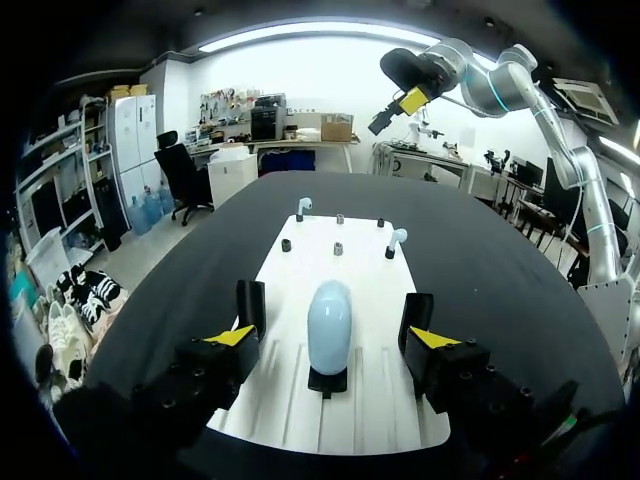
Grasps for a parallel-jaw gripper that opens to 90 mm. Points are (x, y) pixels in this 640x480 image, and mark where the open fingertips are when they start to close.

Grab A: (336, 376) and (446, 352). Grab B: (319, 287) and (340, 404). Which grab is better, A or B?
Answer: B

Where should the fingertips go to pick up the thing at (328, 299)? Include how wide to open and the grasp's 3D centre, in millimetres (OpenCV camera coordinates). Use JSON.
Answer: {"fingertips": [[290, 340], [367, 342]], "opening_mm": 46, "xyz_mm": [-3, 54, 118]}

